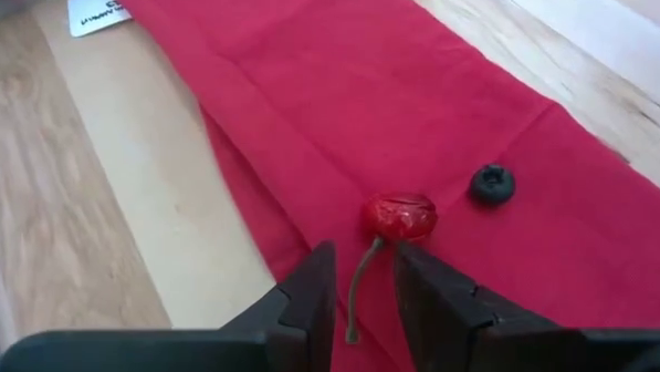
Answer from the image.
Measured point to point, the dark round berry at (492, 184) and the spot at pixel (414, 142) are 34 millimeters apart.
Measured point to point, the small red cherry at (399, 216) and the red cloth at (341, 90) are 68 millimeters apart.
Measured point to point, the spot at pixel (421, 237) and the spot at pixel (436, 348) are 49 millimeters apart.
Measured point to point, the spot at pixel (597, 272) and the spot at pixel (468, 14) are 139 millimeters apart.
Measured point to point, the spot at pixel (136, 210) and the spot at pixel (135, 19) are 116 millimeters apart.
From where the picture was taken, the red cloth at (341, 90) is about 157 millimeters away.
